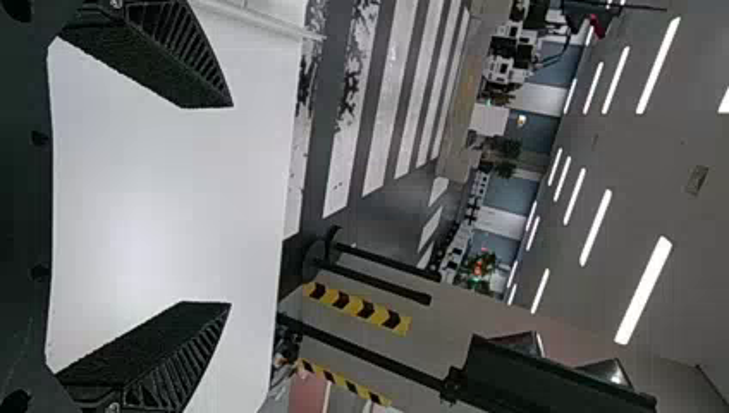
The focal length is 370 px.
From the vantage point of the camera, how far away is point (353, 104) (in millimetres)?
2651

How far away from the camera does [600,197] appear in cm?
602.3

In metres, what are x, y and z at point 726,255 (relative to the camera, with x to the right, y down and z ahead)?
(2.539, 0.357, 2.599)

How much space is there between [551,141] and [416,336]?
13293mm

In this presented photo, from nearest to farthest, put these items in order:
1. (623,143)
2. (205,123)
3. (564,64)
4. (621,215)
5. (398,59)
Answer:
(205,123) → (398,59) → (621,215) → (623,143) → (564,64)

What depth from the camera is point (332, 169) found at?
2.63 metres

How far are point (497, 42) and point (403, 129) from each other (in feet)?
18.43

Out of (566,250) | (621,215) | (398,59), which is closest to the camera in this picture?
(398,59)

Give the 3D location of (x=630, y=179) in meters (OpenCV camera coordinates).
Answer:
(3.534, -0.332, 4.923)

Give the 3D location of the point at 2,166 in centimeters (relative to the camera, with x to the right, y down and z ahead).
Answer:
(-11.3, -1.2, 11.6)

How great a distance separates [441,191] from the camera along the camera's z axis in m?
8.00

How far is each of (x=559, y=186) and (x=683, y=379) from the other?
835.9 centimetres

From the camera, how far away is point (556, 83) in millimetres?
13348

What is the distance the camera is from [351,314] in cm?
255.5

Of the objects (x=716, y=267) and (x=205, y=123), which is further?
(x=716, y=267)

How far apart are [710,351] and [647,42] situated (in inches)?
215.72

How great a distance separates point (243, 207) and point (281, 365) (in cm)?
229.3

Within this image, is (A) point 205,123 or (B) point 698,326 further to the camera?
(B) point 698,326

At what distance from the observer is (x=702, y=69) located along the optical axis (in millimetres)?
3810

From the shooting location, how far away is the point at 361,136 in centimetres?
295.3

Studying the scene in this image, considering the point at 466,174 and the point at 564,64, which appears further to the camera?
the point at 564,64

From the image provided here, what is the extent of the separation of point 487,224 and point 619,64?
8.37m

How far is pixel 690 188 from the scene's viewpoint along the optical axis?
3280mm
